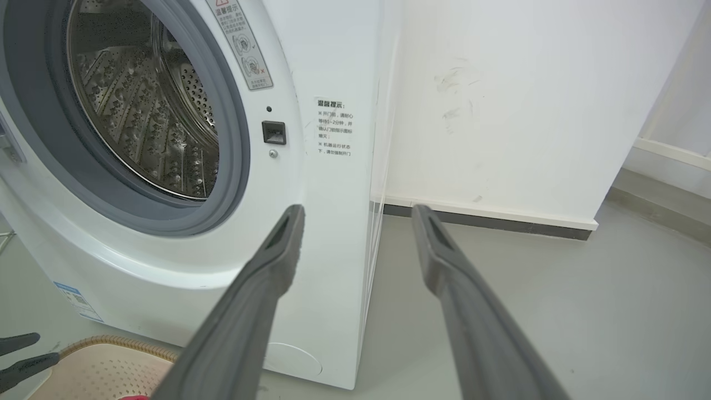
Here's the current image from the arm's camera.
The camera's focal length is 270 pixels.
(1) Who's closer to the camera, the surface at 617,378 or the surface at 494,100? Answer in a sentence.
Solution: Between the surface at 617,378 and the surface at 494,100, the one more in the foreground is the surface at 617,378.
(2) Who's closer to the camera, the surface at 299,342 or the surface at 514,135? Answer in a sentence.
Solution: Between the surface at 299,342 and the surface at 514,135, the one more in the foreground is the surface at 299,342.
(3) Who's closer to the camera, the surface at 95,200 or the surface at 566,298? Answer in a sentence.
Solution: Between the surface at 95,200 and the surface at 566,298, the one more in the foreground is the surface at 95,200.
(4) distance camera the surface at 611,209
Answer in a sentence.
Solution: The estimated depth of the surface at 611,209 from the camera is 102.2 cm.
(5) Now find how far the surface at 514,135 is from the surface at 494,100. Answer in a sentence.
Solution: Between the surface at 494,100 and the surface at 514,135, the distance is 11.7 cm.
